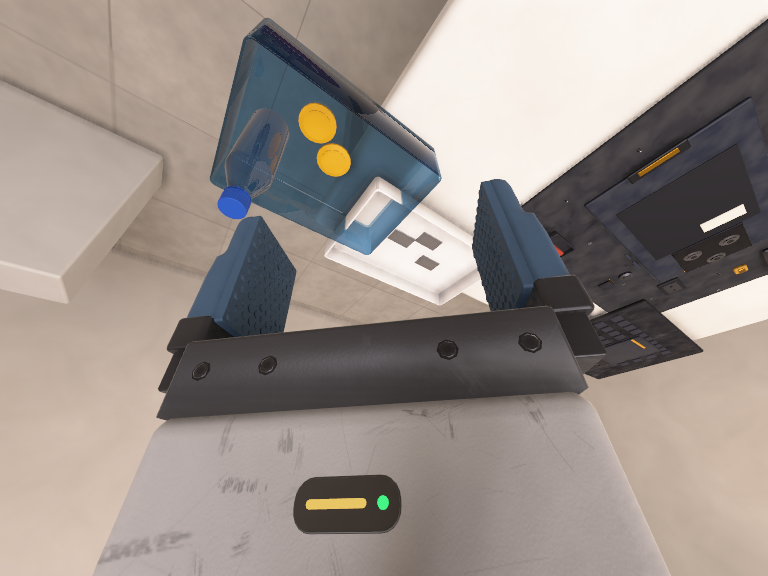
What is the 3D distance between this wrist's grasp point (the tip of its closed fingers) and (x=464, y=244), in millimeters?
593

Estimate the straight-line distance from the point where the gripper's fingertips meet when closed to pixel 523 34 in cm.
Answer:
45.0

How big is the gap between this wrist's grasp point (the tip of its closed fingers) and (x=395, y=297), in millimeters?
2061

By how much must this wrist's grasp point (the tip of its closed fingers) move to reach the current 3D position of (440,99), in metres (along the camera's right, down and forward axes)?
(0.094, -0.272, 0.311)

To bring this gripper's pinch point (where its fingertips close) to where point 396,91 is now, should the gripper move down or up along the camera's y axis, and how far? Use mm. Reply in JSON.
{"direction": "up", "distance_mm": 283}

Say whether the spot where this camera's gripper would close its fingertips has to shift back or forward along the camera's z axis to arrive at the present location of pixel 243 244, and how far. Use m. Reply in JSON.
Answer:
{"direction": "back", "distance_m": 0.020}

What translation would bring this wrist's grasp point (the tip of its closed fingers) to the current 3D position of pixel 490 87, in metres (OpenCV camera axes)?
(0.168, -0.283, 0.299)

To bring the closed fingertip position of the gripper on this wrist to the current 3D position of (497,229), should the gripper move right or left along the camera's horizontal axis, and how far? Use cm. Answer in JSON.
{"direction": "right", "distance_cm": 4.3}

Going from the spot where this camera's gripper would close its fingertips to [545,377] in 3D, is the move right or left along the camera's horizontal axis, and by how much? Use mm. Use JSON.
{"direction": "right", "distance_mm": 37}

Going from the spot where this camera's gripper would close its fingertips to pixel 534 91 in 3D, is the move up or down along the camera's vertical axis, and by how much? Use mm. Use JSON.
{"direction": "up", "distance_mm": 281}

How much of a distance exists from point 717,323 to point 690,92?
1.126 m

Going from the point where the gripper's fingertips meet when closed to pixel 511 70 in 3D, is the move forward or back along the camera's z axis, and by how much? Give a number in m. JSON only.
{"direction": "forward", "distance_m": 0.283}

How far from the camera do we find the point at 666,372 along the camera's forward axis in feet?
7.657

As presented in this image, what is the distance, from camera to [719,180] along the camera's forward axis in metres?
0.543

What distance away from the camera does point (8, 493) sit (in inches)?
42.08

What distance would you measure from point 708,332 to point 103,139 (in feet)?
8.433

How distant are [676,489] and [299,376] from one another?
3343 mm

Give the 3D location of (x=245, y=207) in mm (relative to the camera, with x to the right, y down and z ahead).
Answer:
(-164, -96, 330)

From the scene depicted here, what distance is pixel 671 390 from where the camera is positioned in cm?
227.6

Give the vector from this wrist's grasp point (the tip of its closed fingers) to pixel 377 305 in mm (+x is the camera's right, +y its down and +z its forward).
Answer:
(-49, 168, 2143)
